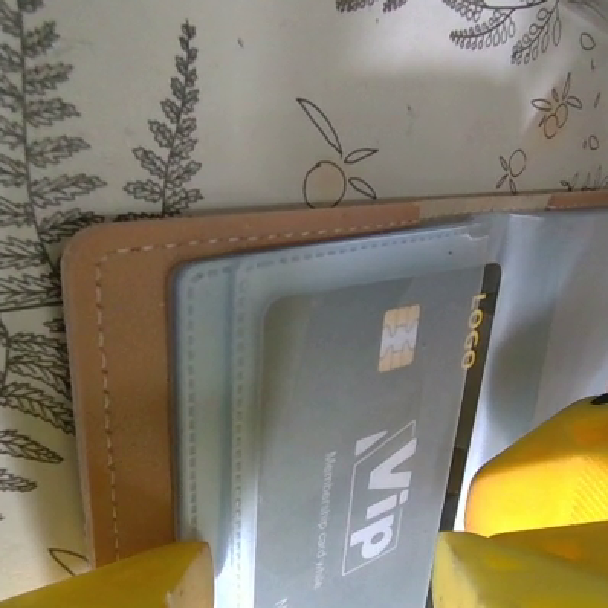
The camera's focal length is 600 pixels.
Question: How far apart sideways are the gripper tips and the grey card at (352,483), and in what direction (cm)? Format: JSON Count right as positive.
Answer: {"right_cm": 0.6}

Question: What's the move from fingertips to the card holder at (124,425), per gripper axis (cm)? Format: JSON Count right and down and forward as positive.
Answer: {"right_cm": -2.7, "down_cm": -2.7, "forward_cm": -0.2}

Question: Distance the end effector must still advance to come level with the grey card at (352,483) (cm)? Format: JSON
Answer: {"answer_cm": 1.9}

